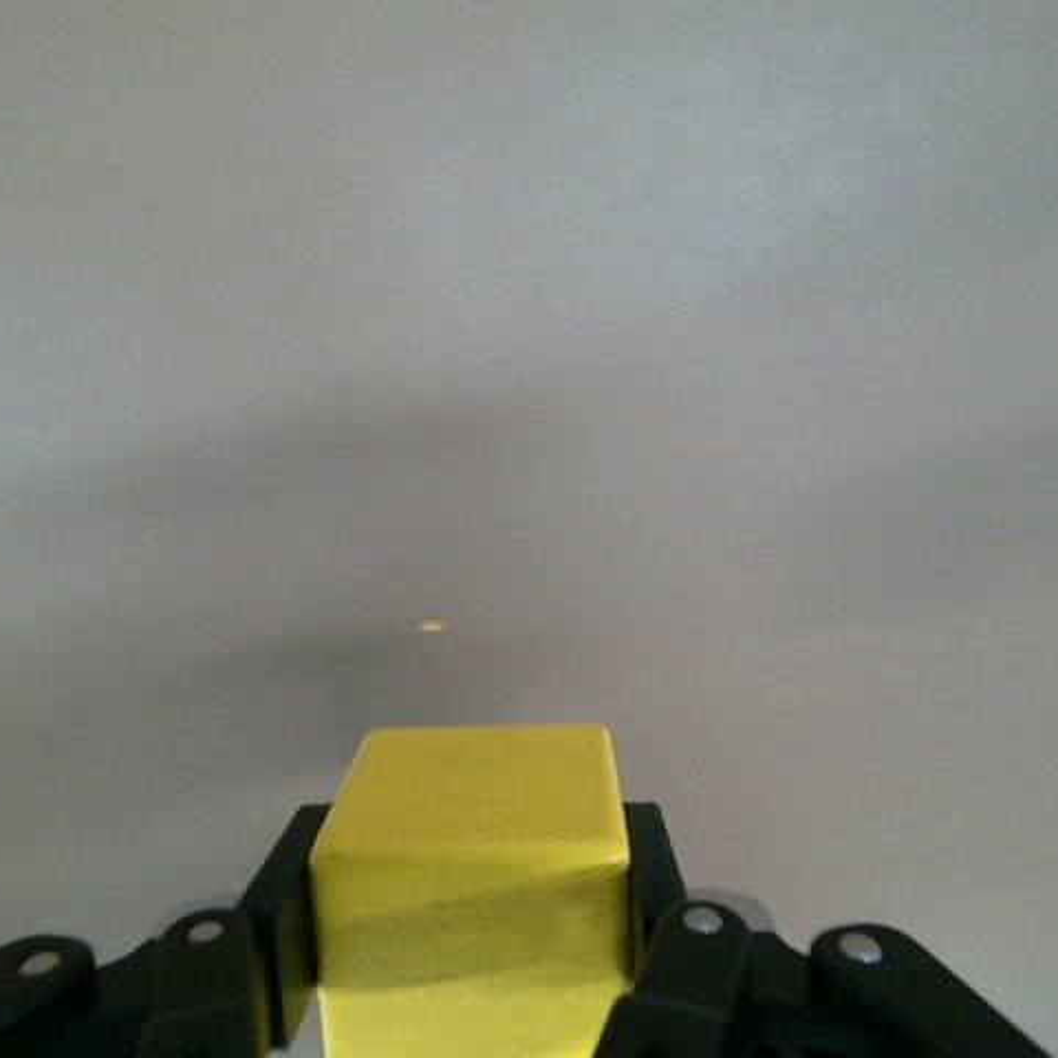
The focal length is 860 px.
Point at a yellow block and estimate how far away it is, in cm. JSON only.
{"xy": [468, 860], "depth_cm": 12.9}
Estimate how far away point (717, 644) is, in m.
0.344
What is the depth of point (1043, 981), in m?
0.385
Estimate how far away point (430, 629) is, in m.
0.344
